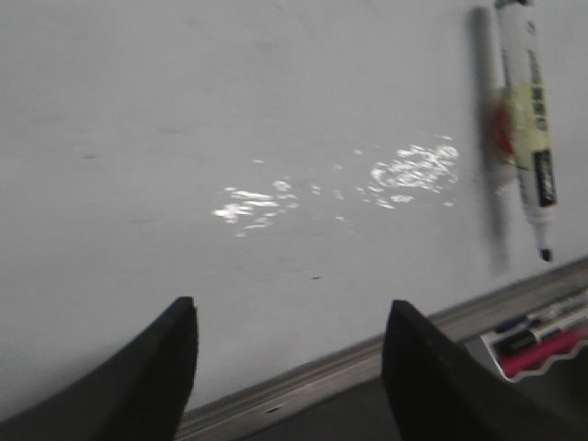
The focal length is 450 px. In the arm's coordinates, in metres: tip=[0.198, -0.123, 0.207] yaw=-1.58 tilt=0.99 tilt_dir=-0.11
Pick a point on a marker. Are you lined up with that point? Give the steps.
Marker: at (525, 92)
Going straight down, the gripper lands at: (249, 412)
Error right in the image ≈ 0.112 m
Error up in the image ≈ 0.129 m
Image right, in the arm's axes = (cos(yaw), sin(yaw)) = (cos(-1.58), sin(-1.58)) = (-0.009, -1.000)
Image up, in the arm's axes = (-sin(yaw), cos(yaw)) = (1.000, -0.009)
Move = error right × image right + error up × image up = 0.112 × (-0.009, -1.000) + 0.129 × (1.000, -0.009) = (0.128, -0.113) m
Goal = tip + move = (0.198, -0.123) + (0.128, -0.113) = (0.326, -0.236) m
Length of the move = √(0.128² + (-0.113)²) = 0.171 m
Lined up (within 0.02 m)? 0.171 ≥ 0.02, so no
